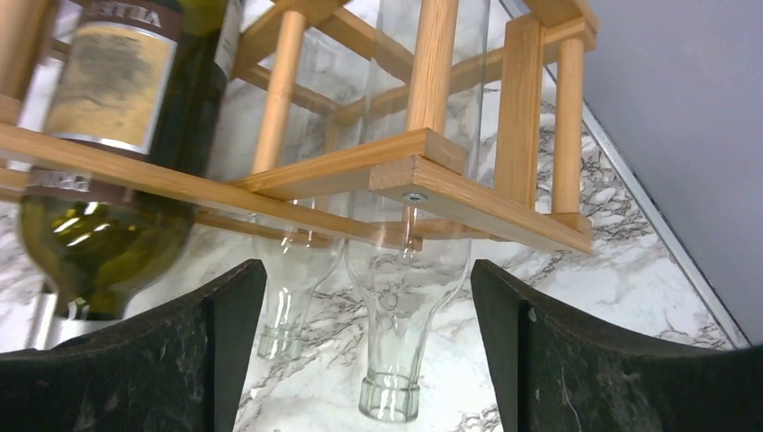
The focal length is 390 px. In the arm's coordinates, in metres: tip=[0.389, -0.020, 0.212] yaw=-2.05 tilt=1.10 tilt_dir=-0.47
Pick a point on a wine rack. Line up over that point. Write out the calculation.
Wine rack: pixel (408, 166)
Going straight down, the gripper lands at: (377, 279)
Error right in the image ≈ 0.014 m
Error up in the image ≈ 0.024 m
Image right, in the arm's axes = (cos(yaw), sin(yaw)) = (cos(-2.05), sin(-2.05)) = (-0.461, -0.887)
Image up, in the arm's axes = (-sin(yaw), cos(yaw)) = (0.887, -0.461)
Move = error right × image right + error up × image up = 0.014 × (-0.461, -0.887) + 0.024 × (0.887, -0.461) = (0.015, -0.023) m
New position = tip + move = (0.389, -0.020) + (0.015, -0.023) = (0.404, -0.043) m
Length of the move = √(0.015² + (-0.023)²) = 0.027 m
Already lined up (within 0.02 m)? 0.027 ≥ 0.02, so no
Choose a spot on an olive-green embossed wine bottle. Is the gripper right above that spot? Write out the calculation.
Olive-green embossed wine bottle: pixel (149, 65)
Going straight down, the gripper lands at: (377, 279)
Error right in the image ≈ -0.105 m
Error up in the image ≈ 0.099 m
Image right, in the arm's axes = (cos(yaw), sin(yaw)) = (cos(-2.05), sin(-2.05)) = (-0.461, -0.887)
Image up, in the arm's axes = (-sin(yaw), cos(yaw)) = (0.887, -0.461)
Move = error right × image right + error up × image up = -0.105 × (-0.461, -0.887) + 0.099 × (0.887, -0.461) = (0.136, 0.047) m
New position = tip + move = (0.389, -0.020) + (0.136, 0.047) = (0.525, 0.027) m
Length of the move = √(0.136² + 0.047²) = 0.144 m
Lined up (within 0.02 m)? 0.144 ≥ 0.02, so no
